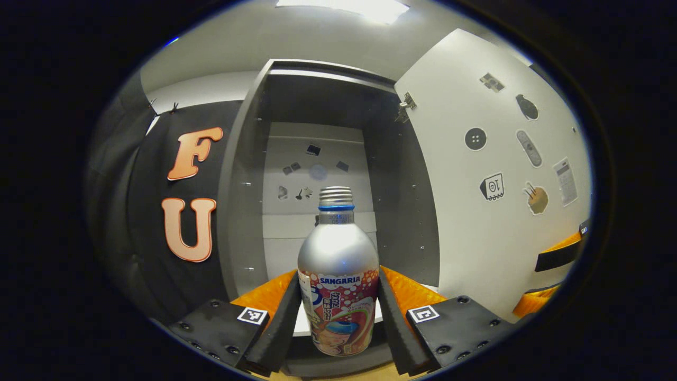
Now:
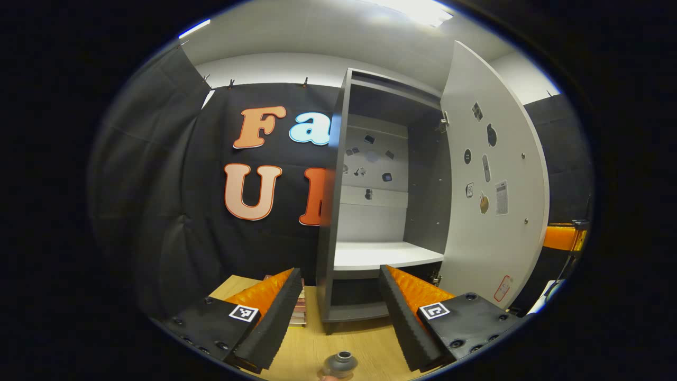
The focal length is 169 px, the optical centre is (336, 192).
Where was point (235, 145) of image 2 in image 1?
[169, 176]
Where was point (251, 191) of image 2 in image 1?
[188, 229]
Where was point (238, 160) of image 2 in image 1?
[174, 193]
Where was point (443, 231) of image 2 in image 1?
[432, 257]
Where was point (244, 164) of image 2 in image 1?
[178, 198]
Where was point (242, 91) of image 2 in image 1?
[183, 114]
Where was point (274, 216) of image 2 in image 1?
[216, 258]
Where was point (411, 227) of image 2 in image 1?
[385, 257]
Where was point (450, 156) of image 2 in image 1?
[421, 150]
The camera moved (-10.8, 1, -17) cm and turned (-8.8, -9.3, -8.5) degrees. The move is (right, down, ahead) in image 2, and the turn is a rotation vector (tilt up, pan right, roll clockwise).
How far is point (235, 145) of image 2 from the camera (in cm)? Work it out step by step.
Same point in image 1: (169, 176)
Lens distortion: too large to triangulate
Estimated depth ~ 74.8 cm
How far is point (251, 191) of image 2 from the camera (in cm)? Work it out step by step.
Same point in image 1: (188, 229)
Lens distortion: too large to triangulate
Estimated depth ~ 74.3 cm
